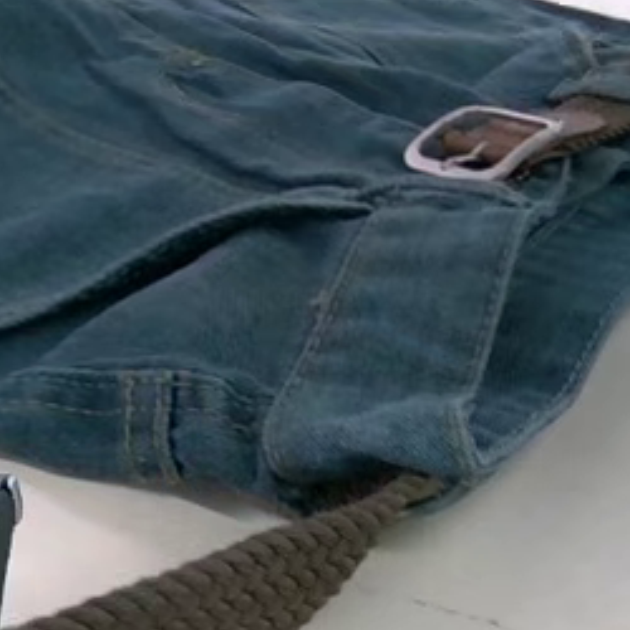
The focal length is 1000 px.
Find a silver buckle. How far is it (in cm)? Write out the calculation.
Position in the image: (548, 127)
Edges: (412, 143), (555, 143)
Apparent size = 555 - 412 = 143 px
Physical size ≈ 4.7 cm
Depth = focal length * physical size / apparent size = 1000 * 4.7 / 143 = 32.9 cm
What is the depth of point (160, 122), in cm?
33.9
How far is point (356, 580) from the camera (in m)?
0.200
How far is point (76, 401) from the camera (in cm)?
22.1
